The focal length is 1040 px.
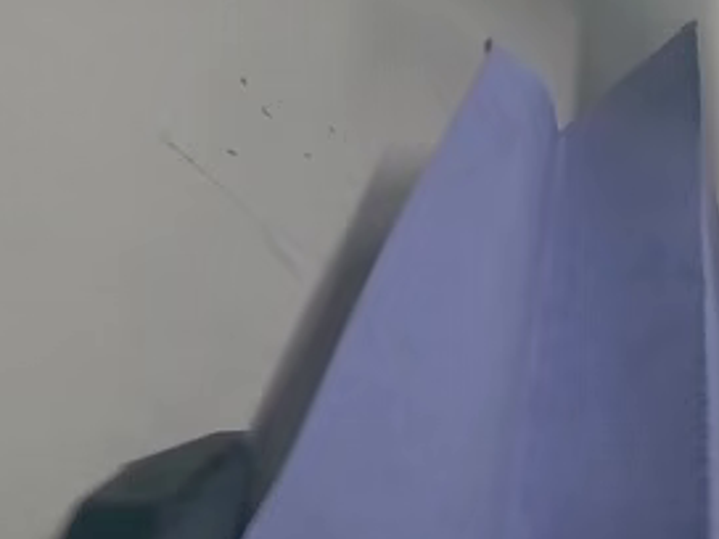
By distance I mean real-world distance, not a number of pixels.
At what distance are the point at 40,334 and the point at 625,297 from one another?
0.087 meters

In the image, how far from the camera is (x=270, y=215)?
0.124 m

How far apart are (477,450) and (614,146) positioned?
0.076 m

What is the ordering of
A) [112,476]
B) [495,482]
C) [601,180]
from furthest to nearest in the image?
[601,180]
[495,482]
[112,476]

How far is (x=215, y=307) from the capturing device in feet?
0.367

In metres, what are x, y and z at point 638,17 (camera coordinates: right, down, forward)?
(0.061, -0.055, 0.227)

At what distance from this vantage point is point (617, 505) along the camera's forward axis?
0.416 ft

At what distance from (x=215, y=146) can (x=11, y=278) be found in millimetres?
32

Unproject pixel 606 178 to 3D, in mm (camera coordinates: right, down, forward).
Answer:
(41, -15, 172)

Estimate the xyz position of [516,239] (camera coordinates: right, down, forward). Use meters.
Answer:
(0.023, -0.004, 0.150)

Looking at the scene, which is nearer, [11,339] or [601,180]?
[11,339]

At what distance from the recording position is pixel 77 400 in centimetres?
9.7

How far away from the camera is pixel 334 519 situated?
0.100 m

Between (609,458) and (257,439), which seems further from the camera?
(609,458)

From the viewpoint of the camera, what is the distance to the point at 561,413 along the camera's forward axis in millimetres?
135

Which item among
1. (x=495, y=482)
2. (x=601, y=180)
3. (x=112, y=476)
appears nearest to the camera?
(x=112, y=476)

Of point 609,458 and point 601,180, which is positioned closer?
point 609,458

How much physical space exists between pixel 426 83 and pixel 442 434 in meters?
0.062

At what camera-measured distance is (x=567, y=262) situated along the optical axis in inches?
6.20

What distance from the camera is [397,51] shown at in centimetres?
15.7

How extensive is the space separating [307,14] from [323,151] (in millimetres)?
23

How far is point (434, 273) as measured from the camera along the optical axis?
0.430 ft
